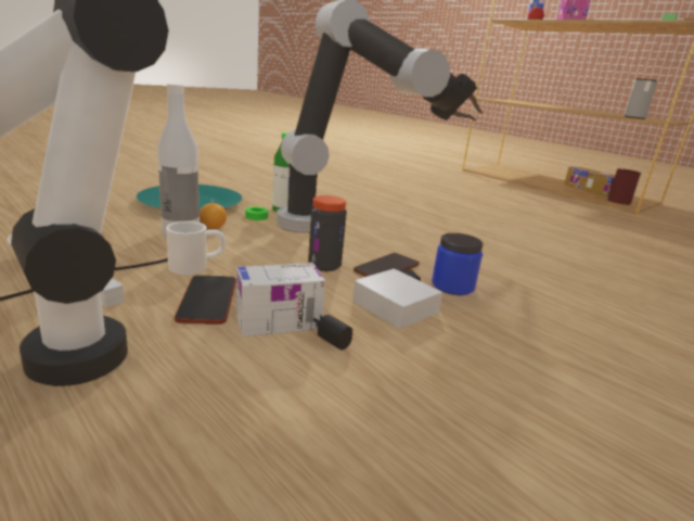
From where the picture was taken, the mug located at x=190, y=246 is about 81cm away.
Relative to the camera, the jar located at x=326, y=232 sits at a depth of 86cm.
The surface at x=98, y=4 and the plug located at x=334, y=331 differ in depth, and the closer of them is the surface at x=98, y=4.
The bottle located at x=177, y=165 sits 92cm from the camera.
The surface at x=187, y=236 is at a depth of 80cm.
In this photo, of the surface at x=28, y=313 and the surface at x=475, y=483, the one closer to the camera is the surface at x=475, y=483.
